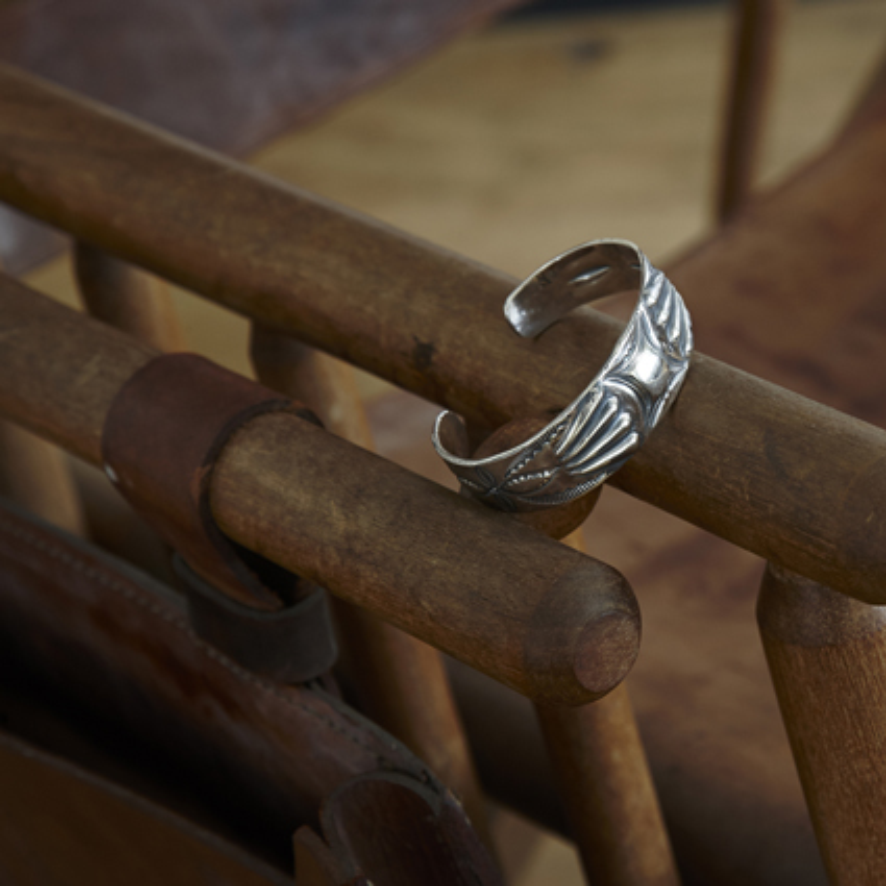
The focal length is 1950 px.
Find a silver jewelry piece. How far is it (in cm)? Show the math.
Position in the image: (605, 397)
Endpoints: (511, 509), (651, 265)
Span in the image = sqrt((651 - 511)^2 + (509 - 265)^2) = 281 px
Actual span ≈ 6.0 cm
Depth = focal length * actual span / span in the image = 1950 * 6.0 / 281 = 41.6 cm
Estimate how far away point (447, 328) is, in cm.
45.2
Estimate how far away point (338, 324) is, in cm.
47.1
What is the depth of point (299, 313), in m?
0.479
